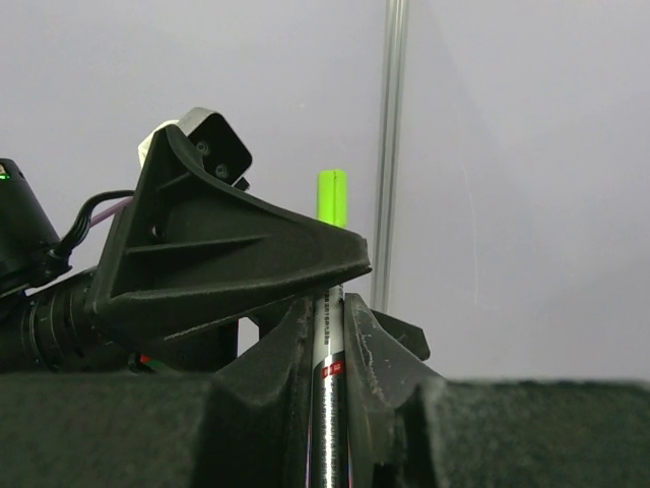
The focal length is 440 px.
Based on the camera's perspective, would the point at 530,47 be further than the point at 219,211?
Yes

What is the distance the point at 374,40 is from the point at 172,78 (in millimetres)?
424

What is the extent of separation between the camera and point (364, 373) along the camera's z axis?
0.081 meters

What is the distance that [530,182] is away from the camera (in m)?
0.710

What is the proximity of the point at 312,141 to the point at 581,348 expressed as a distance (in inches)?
23.19

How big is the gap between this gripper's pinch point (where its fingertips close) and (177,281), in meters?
0.053

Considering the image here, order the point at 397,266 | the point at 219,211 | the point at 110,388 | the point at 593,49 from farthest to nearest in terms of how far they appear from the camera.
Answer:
1. the point at 397,266
2. the point at 593,49
3. the point at 219,211
4. the point at 110,388

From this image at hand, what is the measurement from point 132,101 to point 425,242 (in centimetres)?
58.4

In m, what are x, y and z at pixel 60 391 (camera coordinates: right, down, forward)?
(-0.021, 0.012, 0.034)

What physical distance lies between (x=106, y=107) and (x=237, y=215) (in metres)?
0.608

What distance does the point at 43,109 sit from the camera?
61.6cm

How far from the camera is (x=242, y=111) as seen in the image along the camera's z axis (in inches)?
30.37

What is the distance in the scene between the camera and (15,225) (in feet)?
0.683

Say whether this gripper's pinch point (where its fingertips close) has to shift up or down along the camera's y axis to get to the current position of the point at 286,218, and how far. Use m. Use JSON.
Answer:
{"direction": "up", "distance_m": 0.029}

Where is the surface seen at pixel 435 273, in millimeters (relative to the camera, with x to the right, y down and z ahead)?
(223, 61, 884)

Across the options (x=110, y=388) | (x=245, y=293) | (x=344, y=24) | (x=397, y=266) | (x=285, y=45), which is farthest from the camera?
(x=397, y=266)

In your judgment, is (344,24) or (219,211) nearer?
(219,211)

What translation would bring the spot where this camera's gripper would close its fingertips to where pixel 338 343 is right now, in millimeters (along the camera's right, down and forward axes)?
(2, 7, -27)

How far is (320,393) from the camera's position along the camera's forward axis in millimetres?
107

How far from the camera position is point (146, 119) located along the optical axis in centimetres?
69.1

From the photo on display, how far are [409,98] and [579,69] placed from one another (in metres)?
0.321

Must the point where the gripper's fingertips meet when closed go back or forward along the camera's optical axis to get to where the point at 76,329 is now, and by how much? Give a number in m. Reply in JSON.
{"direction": "forward", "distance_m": 0.040}

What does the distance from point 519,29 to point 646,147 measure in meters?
0.271

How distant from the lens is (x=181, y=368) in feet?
0.531

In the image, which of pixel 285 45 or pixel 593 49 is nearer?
pixel 593 49

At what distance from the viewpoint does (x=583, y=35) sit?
62.5 cm

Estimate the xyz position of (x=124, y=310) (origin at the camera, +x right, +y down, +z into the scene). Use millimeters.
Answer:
(-61, 20, 133)
